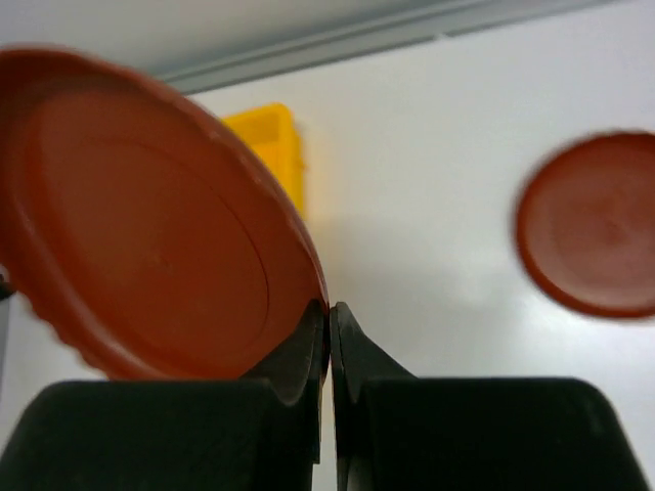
How far is the point at (516, 176) from where the picture was taken, in inches?
15.9 inches.
checking depth order, the point at (264, 174) or the point at (467, 84) nearer the camera?
The point at (264, 174).
Find the distance between the point at (358, 355) and the camera. I need it in inches.
3.6 inches.
What depth would a depth sensor at the camera report for the point at (170, 261), in inches?
6.9 inches.
The point at (140, 299): more than 10 inches from the lens or not?
Nope.
Are the camera and the point at (3, 151) separated by more than 10 inches?
Nope.
how far the point at (3, 151) from the point at (140, 299)
I need it in inches.
3.3 inches.
how far is the point at (516, 176) from the point at (170, 261) in real life
I need it in inches.
13.8 inches.
